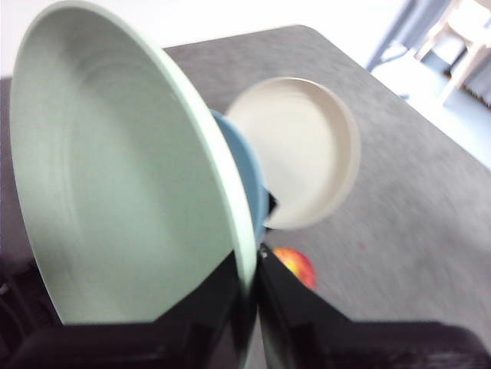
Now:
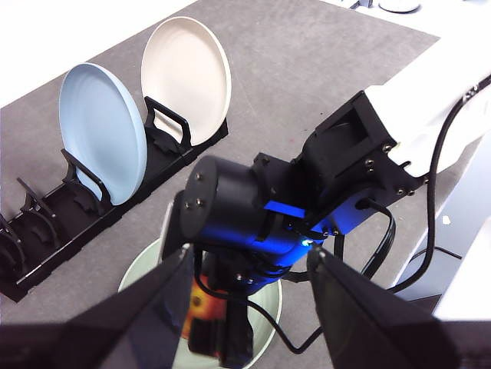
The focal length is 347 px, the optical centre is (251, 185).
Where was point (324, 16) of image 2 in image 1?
[388, 104]
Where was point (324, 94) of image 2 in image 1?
[392, 198]
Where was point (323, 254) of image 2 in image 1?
on the gripper
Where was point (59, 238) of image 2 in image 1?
hidden
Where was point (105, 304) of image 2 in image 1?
on the gripper
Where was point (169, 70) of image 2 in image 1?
[262, 125]
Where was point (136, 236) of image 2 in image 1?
hidden
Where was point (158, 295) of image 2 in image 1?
on the gripper
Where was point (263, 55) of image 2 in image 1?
hidden
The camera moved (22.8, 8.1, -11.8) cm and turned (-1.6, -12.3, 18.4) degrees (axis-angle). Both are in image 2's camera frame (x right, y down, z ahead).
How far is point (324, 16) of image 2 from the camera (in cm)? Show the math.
Same point in image 1: (388, 104)
Lens distortion: small
Without the rotation = (388, 104) rotated by (1.6, 12.3, -18.4) degrees = (444, 28)
Parallax in x = 444 - 324 = 120 px
Pixels from centre = 444 - 251 = 193 px
Depth = (focal length · move right - pixels from centre · move ahead) / parallax = (347 · 22.8 - 193 · (-11.8)) / 120 = (7911.6 - (-2277.4)) / 120 = 10189 / 120 = 84.9 cm
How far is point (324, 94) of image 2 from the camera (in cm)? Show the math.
Same point in image 1: (392, 198)
Lens distortion: small
Without the rotation = (392, 198) rotated by (1.6, 12.3, -18.4) degrees = (482, 126)
Parallax in x = 482 - 324 = 158 px
Pixels from centre = 482 - 251 = 231 px
Depth = (focal length · move right - pixels from centre · move ahead) / parallax = (347 · 22.8 - 231 · (-11.8)) / 158 = (7911.6 - (-2725.8)) / 158 = 10637.4 / 158 = 67.3 cm
